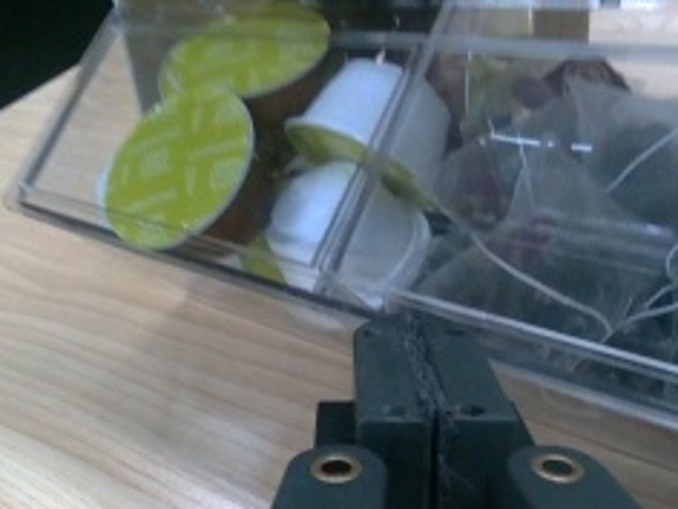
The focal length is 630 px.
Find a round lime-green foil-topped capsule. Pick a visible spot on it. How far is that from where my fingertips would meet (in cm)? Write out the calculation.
Where the fingertips would meet: pixel (404, 366), depth ≈ 11.2 cm
Round lime-green foil-topped capsule: pixel (179, 165), depth ≈ 18.1 cm
Forward = object depth - fingertip depth = 18.1 - 11.2 = 6.9 cm
Right of the fingertips ≈ -6.0 cm
Down from the fingertips ≈ -5.4 cm
Total distance = √(forward² + right² + down²) = √(6.9² + (-6.0)² + (-5.4)²) = 10.6 cm
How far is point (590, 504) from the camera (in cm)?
6.4
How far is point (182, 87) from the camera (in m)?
0.199
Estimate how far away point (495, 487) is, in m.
0.076
